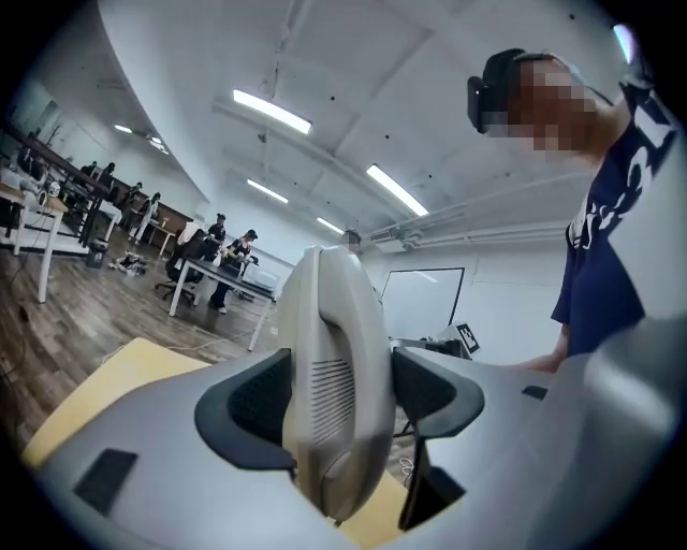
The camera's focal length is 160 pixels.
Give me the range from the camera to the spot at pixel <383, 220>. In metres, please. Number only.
4.793
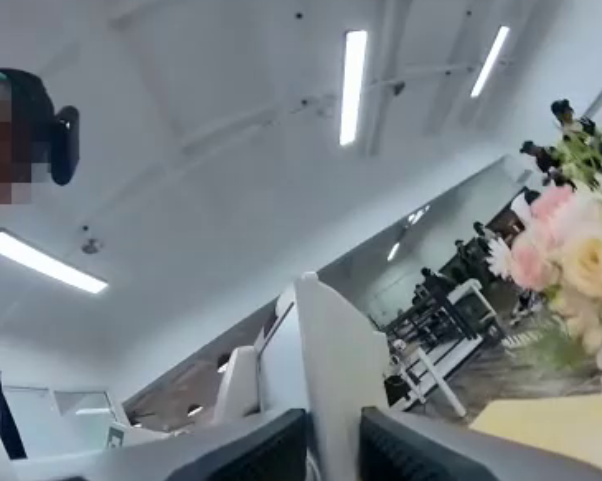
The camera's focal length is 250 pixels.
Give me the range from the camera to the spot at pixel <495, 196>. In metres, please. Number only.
5.512
